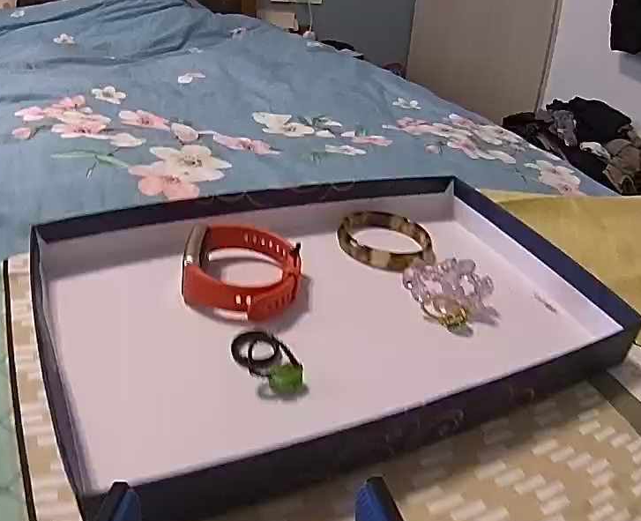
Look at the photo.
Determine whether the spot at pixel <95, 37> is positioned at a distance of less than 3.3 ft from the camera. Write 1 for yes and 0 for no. 0
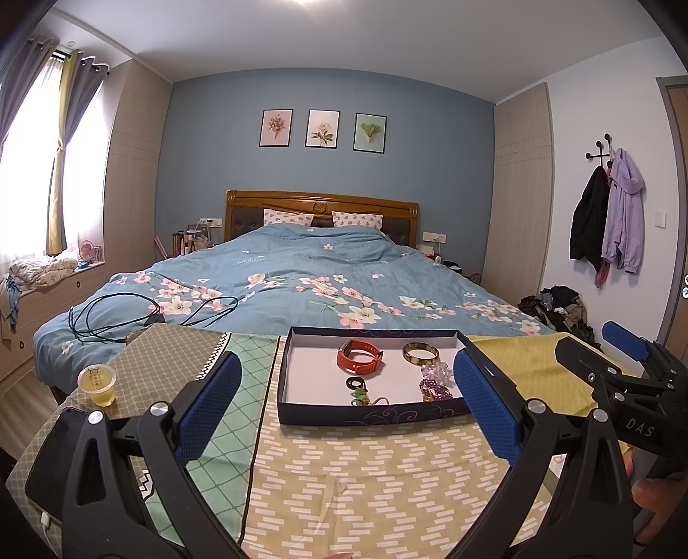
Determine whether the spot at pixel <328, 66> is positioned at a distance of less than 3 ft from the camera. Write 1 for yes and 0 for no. 0
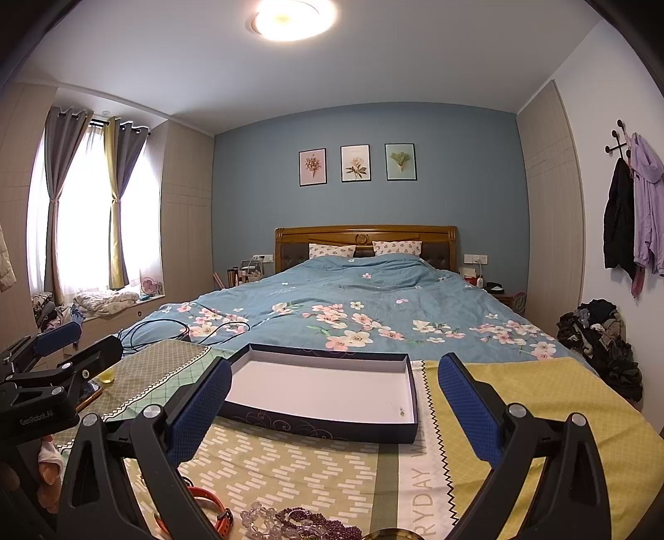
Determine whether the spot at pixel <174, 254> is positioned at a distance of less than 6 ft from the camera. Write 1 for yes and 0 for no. 0
